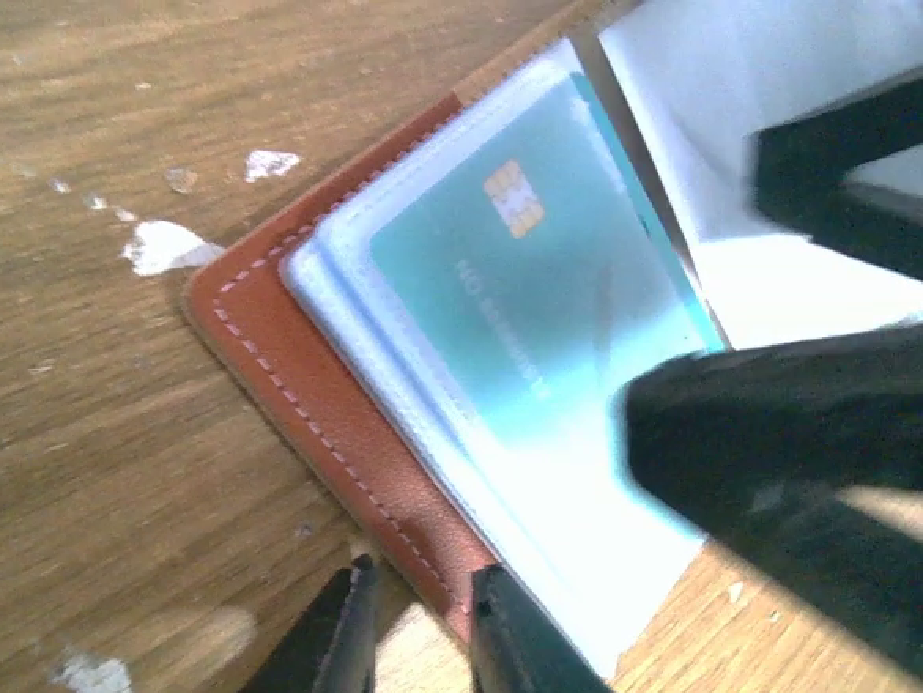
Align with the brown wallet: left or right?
left
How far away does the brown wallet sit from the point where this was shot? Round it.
approximately 3 inches
